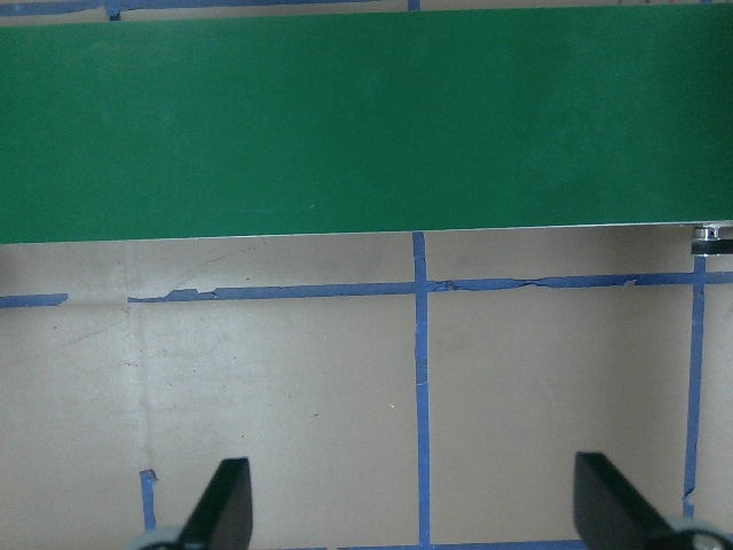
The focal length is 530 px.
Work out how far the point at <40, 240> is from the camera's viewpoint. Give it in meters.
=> 0.383
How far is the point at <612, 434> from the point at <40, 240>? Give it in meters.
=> 0.492
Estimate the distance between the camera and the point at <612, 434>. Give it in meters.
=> 0.472
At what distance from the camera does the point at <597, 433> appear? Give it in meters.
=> 0.471
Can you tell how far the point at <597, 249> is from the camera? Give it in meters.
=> 0.452
